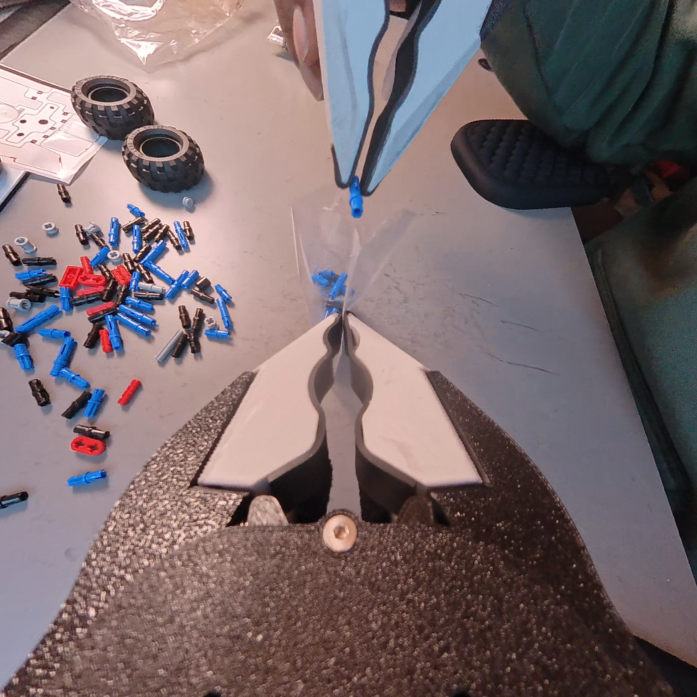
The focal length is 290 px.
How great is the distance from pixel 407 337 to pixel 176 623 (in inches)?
7.80

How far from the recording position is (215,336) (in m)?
0.193

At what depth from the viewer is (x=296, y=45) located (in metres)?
0.113

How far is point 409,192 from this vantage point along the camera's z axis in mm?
290

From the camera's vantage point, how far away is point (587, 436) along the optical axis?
8.30 inches

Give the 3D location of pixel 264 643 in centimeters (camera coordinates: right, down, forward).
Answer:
(-1.2, 4.1, 4.0)

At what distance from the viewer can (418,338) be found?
222mm

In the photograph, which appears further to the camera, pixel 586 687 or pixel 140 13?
pixel 140 13

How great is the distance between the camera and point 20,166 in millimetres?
221

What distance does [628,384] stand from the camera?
0.237 m

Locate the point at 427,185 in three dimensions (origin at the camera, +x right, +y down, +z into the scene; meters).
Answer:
(0.081, -0.167, 0.299)

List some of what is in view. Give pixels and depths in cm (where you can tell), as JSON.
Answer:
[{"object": "larger crumpled bag", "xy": [158, 30], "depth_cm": 30.0}, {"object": "small clear bag", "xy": [331, 260]}, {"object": "dark armrest", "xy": [528, 165], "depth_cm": 30.6}, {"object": "counter", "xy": [471, 271], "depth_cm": 26.0}, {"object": "printed sheet", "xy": [33, 132], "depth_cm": 23.7}, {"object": "single blue pin", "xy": [355, 198], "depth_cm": 12.5}]

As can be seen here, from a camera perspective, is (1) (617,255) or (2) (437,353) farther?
(1) (617,255)

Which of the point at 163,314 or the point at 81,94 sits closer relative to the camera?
the point at 163,314

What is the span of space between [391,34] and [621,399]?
1.699ft

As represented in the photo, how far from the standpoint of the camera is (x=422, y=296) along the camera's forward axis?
0.240 m

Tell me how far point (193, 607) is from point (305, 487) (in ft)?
0.098

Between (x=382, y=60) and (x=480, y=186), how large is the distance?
224 mm
